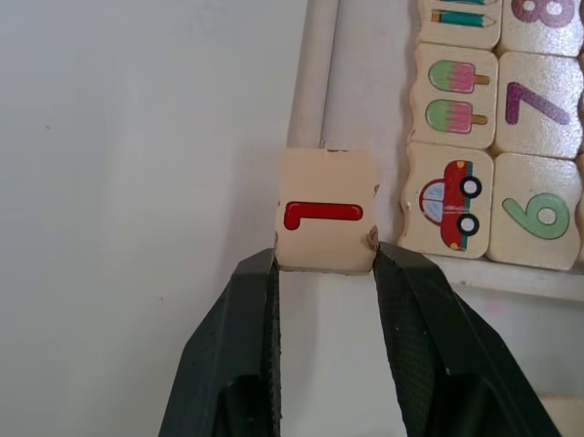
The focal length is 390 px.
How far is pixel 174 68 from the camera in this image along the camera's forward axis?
0.133 metres

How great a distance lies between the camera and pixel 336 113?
12.8cm

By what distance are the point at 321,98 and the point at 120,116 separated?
0.069 meters

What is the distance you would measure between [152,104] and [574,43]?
144 mm

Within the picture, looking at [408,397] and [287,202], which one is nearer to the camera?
[408,397]

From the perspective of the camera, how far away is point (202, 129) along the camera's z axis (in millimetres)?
130

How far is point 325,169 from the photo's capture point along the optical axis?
102mm

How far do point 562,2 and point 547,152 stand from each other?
0.178 ft

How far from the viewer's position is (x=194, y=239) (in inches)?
4.90

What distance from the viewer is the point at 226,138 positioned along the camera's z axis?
0.423ft

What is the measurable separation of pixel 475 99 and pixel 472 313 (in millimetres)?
84

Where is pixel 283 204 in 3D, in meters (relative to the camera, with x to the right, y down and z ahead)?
(-0.002, -0.004, 0.099)

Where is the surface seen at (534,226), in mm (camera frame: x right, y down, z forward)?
(76, 3, 119)

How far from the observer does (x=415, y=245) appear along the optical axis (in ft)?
0.391

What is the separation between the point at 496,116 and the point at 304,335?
94mm

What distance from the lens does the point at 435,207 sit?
120 mm

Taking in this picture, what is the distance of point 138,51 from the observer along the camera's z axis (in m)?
0.134

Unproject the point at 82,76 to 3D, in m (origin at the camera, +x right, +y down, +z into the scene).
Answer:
(-0.073, -0.050, 0.133)

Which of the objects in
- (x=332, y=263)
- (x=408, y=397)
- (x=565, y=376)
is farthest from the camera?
(x=565, y=376)

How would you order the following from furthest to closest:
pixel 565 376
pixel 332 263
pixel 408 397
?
pixel 565 376 > pixel 332 263 > pixel 408 397

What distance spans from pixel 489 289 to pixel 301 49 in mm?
101

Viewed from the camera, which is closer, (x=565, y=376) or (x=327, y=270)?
(x=327, y=270)
